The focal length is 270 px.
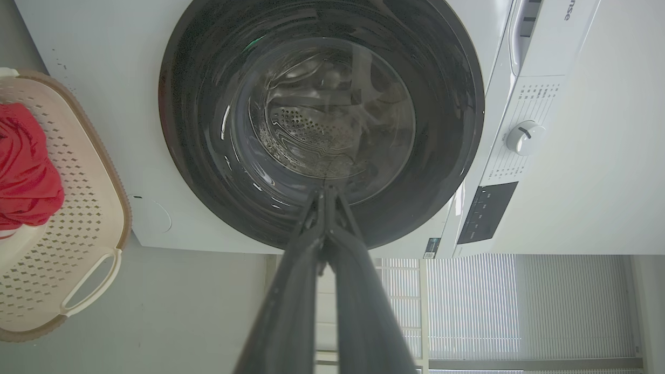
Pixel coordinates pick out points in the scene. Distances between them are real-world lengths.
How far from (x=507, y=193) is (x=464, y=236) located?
127mm

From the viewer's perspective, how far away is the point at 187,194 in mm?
535

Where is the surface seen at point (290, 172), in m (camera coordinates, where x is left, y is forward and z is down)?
(0.088, 0.557, -0.030)

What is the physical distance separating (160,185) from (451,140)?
548 millimetres

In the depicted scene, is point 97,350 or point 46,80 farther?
point 97,350

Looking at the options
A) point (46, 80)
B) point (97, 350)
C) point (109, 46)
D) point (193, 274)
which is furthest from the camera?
point (193, 274)

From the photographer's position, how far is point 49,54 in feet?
1.271

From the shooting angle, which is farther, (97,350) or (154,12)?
(97,350)

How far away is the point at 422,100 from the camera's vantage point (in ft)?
1.294

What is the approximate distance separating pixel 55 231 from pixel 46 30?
1.067 ft

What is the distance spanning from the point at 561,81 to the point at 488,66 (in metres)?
0.132

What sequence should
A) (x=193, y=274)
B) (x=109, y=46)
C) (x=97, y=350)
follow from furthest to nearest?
(x=193, y=274) > (x=97, y=350) > (x=109, y=46)

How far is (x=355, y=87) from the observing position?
439mm

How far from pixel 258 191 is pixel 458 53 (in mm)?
400

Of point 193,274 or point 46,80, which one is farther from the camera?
point 193,274

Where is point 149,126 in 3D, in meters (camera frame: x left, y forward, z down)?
(0.320, 0.451, -0.105)

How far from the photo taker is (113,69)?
398mm

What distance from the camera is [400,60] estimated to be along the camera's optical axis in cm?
36.8

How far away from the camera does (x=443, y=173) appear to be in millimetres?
440

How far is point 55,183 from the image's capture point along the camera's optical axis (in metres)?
0.387

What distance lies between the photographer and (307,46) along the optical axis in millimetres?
393

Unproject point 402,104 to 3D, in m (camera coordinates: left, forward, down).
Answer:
(-0.114, 0.426, -0.135)

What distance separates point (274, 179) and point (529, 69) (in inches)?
18.48
